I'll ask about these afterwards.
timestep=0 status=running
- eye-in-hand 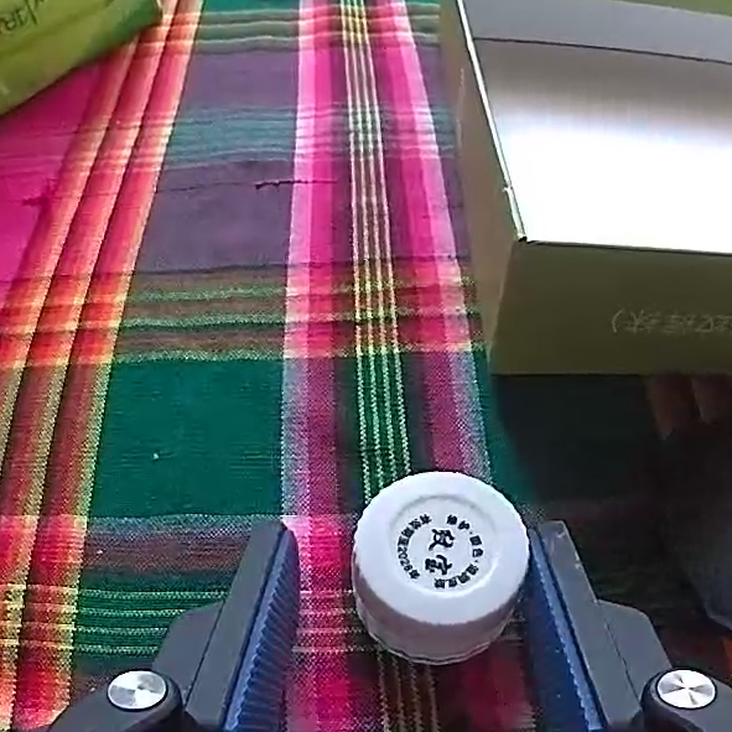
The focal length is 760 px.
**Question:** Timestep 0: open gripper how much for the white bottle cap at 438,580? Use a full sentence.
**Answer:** The real-world width of the white bottle cap at 438,580 is close to 1.0 in.

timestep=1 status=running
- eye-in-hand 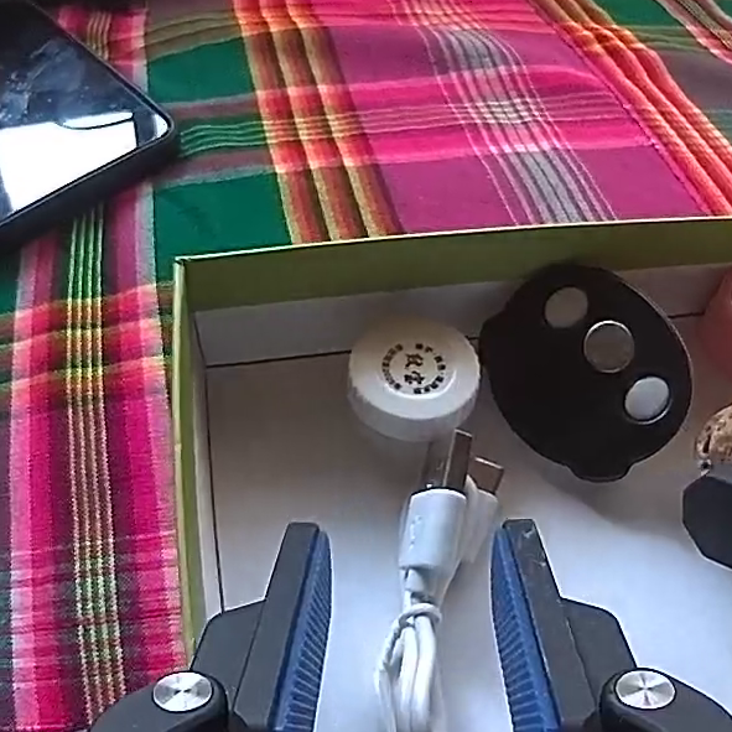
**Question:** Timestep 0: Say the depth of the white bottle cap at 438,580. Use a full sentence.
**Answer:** Looking through the camera, the white bottle cap at 438,580 is about 4.3 in away.

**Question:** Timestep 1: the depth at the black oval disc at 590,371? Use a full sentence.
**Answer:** The range from the camera to the black oval disc at 590,371 is 6.2 in.

